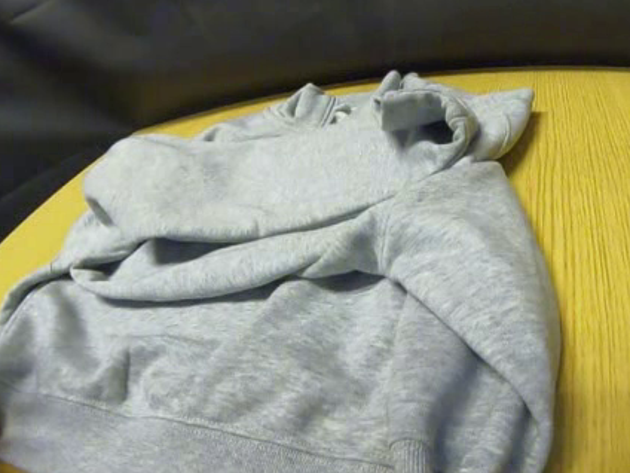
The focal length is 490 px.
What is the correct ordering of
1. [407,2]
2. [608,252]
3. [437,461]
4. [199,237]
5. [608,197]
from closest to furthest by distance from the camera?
1. [437,461]
2. [608,252]
3. [608,197]
4. [199,237]
5. [407,2]

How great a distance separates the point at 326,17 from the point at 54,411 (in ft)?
1.785

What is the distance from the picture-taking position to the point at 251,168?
38.2 cm

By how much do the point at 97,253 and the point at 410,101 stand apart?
253 millimetres

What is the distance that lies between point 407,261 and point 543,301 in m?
0.063

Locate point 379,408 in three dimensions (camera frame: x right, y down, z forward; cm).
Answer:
(2.3, 7.5, 17.3)

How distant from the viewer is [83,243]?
367 millimetres

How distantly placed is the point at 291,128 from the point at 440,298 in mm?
314

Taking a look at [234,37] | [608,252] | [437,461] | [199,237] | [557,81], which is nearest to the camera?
[437,461]

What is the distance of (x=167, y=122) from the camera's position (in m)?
0.725

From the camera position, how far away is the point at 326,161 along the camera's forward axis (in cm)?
35.0

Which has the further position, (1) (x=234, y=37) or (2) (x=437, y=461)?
(1) (x=234, y=37)

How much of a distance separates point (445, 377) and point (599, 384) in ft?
0.202

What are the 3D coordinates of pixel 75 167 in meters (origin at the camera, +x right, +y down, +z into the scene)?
(-0.443, -0.159, 0.788)

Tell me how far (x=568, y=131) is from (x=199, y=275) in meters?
0.295

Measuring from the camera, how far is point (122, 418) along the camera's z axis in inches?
8.36

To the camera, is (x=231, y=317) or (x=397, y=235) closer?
(x=397, y=235)

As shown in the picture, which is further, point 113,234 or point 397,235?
point 113,234

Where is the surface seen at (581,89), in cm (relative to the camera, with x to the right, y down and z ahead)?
(25.2, -18.1, 41.0)

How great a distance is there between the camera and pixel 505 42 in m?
0.490

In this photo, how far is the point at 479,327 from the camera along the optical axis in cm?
16.8

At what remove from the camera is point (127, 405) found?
0.722 feet

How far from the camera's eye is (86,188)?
358mm
